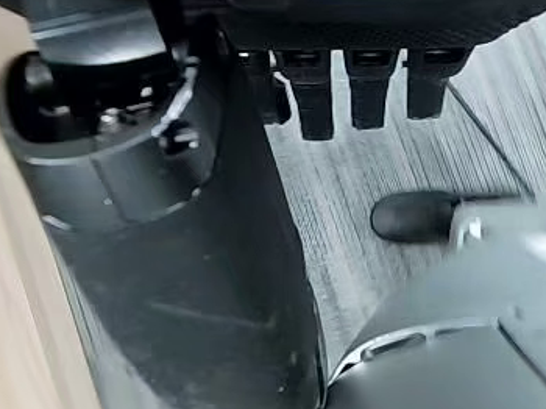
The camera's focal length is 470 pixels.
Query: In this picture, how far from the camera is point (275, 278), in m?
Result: 0.096 m
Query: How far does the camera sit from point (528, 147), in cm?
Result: 56.5 cm
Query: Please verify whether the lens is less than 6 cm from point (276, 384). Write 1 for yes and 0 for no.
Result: 0
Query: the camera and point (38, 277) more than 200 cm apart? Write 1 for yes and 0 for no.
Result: 0
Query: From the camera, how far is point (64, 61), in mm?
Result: 71 mm
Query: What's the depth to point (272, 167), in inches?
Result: 3.6 in
